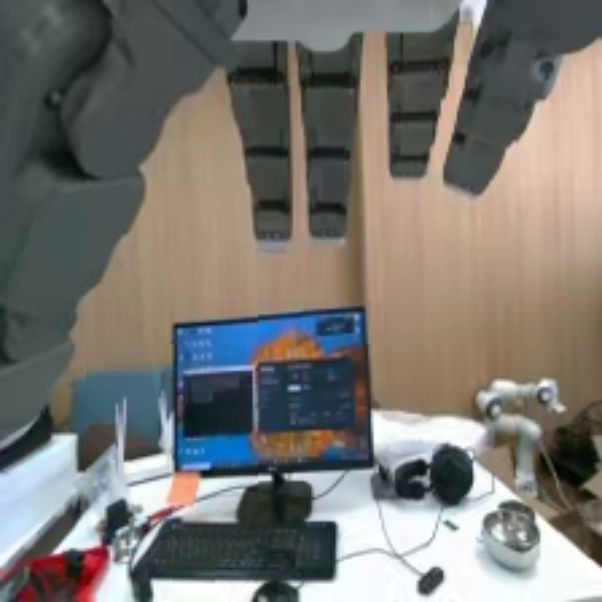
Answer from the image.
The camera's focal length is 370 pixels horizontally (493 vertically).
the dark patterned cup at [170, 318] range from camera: not in the image
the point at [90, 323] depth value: 259 cm
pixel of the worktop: [471, 568]
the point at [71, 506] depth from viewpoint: 115 cm
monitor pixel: [216, 404]
